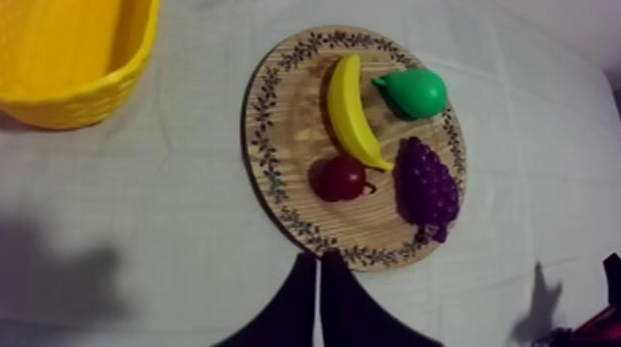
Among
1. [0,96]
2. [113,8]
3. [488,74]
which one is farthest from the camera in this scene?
[488,74]

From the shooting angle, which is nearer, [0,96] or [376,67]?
[0,96]

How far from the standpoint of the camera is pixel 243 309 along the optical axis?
1.219ft

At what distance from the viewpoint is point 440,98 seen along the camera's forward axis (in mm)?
489

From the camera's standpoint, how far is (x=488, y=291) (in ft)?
1.68

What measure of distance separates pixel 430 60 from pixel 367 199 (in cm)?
27.7

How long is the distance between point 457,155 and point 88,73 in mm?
503

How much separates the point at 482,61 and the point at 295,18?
38.5cm

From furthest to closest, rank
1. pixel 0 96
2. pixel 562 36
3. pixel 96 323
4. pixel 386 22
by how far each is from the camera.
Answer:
1. pixel 562 36
2. pixel 386 22
3. pixel 96 323
4. pixel 0 96

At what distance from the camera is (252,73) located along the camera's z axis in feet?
1.46

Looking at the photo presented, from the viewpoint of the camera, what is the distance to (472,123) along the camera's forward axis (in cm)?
58.5

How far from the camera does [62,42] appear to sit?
350 millimetres

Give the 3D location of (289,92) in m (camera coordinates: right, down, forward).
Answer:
(-0.025, -0.097, 0.450)

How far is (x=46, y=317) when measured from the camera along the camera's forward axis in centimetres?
28.8

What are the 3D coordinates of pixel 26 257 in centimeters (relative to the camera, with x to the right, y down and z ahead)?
(-28.2, 8.3, 29.4)

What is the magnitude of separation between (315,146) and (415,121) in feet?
0.56

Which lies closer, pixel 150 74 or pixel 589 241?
pixel 150 74

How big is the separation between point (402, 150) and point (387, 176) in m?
0.04

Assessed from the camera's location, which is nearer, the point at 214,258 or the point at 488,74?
the point at 214,258

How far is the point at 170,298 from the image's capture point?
346 mm

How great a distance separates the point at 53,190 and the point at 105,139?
78 mm

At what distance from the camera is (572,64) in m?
0.88

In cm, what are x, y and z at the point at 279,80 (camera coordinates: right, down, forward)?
(-3.8, -11.2, 44.5)
